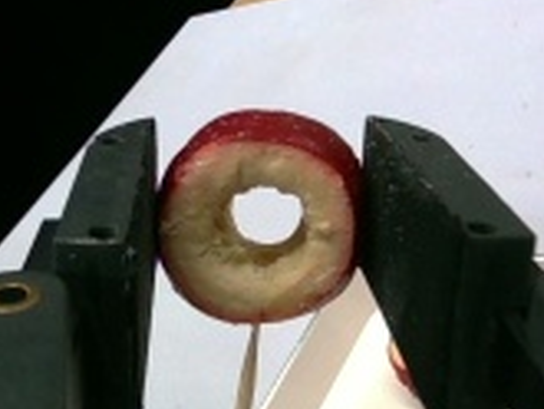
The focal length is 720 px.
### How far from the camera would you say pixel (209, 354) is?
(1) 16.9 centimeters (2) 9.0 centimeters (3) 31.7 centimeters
3

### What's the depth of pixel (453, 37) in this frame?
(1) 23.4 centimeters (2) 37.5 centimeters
2

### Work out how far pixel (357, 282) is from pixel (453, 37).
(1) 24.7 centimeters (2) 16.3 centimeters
2

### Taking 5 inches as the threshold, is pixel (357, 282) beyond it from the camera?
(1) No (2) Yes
2

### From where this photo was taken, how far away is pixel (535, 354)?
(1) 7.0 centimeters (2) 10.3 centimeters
1

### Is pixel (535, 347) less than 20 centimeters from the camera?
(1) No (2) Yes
2

